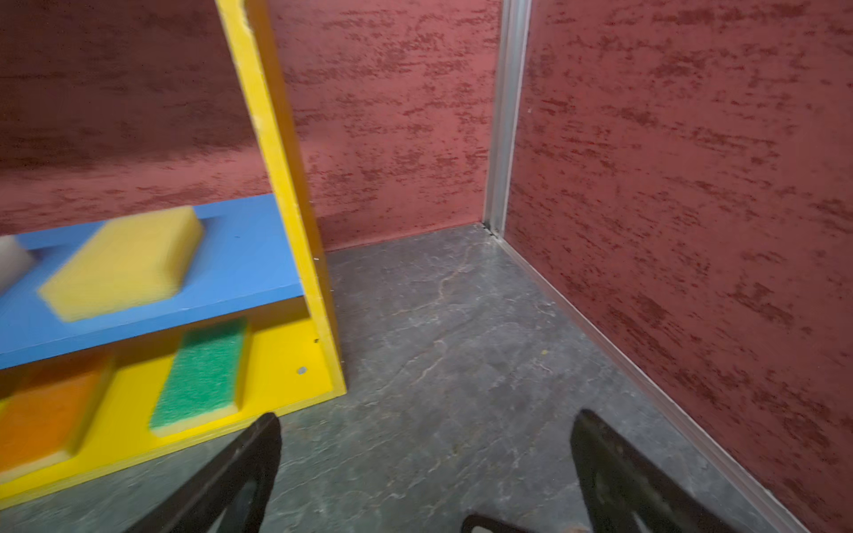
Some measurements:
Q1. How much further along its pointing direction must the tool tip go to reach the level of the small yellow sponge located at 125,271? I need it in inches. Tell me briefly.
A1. 4.8 in more.

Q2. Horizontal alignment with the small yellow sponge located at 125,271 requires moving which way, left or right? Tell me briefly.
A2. Left.

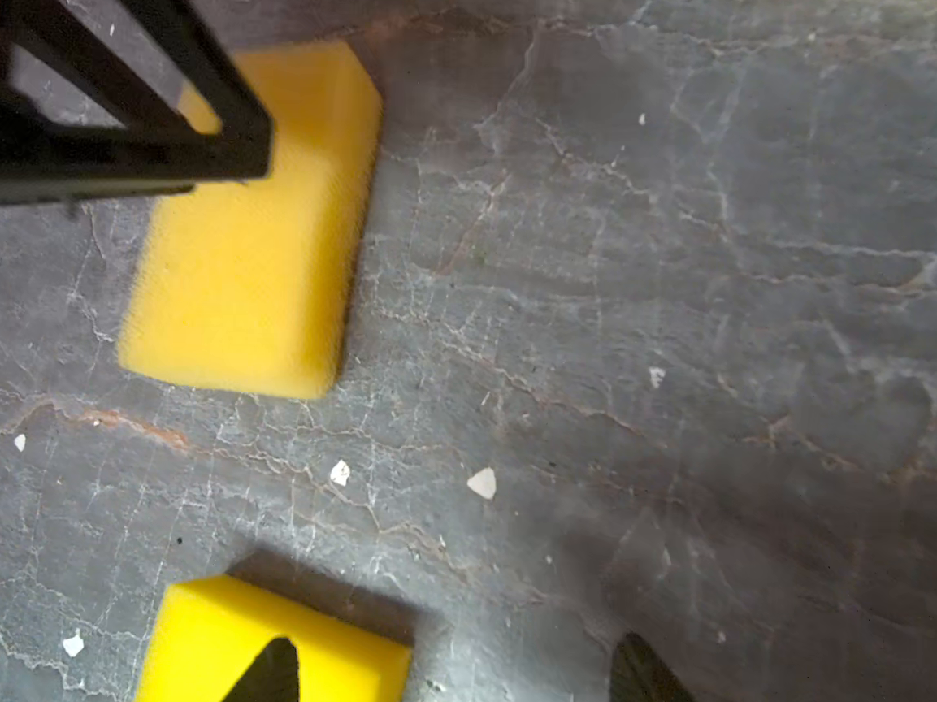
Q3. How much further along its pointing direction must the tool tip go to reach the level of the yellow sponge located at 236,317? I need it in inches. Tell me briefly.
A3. 3.9 in more.

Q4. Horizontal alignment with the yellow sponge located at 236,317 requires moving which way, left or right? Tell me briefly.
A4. Left.

